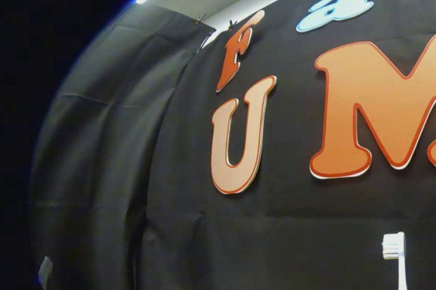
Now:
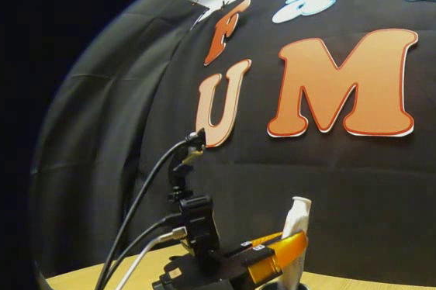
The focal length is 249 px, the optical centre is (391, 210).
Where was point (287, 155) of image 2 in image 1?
[342, 205]
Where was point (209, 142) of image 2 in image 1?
[229, 187]
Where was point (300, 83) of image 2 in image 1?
[353, 100]
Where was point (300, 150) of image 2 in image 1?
[363, 197]
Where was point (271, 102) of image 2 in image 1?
[310, 129]
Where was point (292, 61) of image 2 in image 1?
[336, 72]
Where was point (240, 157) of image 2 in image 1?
[272, 208]
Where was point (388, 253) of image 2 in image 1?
out of view
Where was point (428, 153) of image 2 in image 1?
out of view
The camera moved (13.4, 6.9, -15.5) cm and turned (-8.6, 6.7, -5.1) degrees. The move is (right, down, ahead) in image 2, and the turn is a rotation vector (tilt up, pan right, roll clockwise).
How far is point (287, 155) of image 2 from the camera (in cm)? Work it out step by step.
In image 1: (342, 205)
Lens distortion: too large to triangulate
Estimated depth ≈ 56.7 cm
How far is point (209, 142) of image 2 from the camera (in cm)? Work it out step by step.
In image 1: (229, 187)
Lens distortion: too large to triangulate
Estimated depth ≈ 61.2 cm
